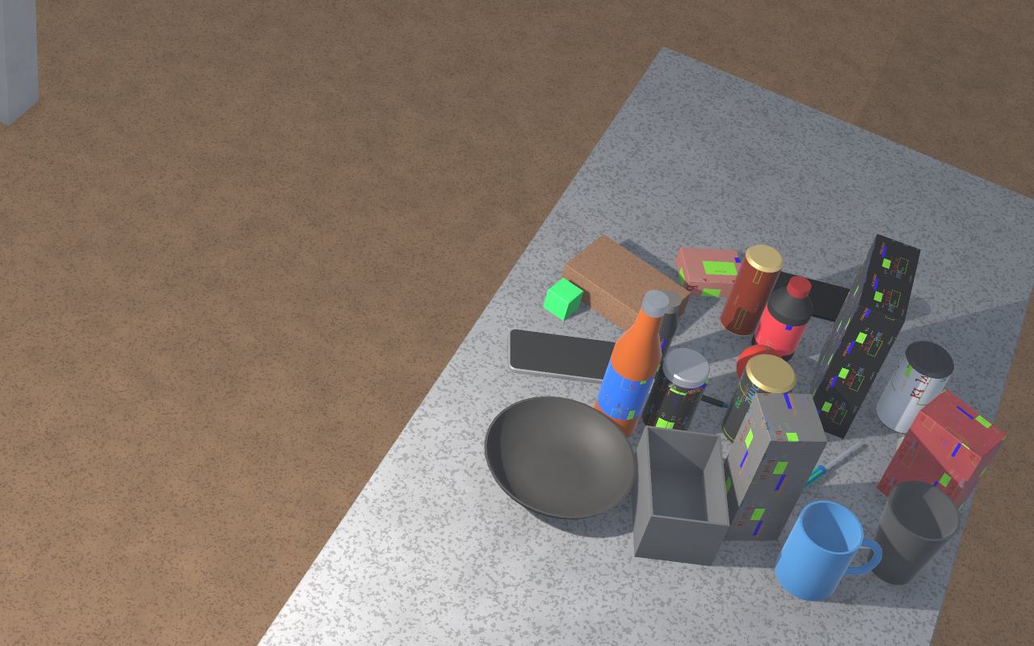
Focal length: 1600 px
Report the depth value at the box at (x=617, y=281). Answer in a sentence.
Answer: Seen from the camera, the box at (x=617, y=281) lies at a depth of 2.20 m.
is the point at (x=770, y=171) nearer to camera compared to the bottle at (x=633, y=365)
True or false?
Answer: false
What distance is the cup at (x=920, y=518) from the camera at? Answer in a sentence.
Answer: The cup at (x=920, y=518) sits 1.98 m from the camera.
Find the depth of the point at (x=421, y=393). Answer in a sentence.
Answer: The depth of the point at (x=421, y=393) is 3.14 m.
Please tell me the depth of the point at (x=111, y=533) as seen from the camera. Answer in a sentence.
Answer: The distance between the camera and the point at (x=111, y=533) comes out to 2.79 m.
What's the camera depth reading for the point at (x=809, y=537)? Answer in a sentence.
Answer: In camera coordinates, the point at (x=809, y=537) has a depth of 1.97 m.
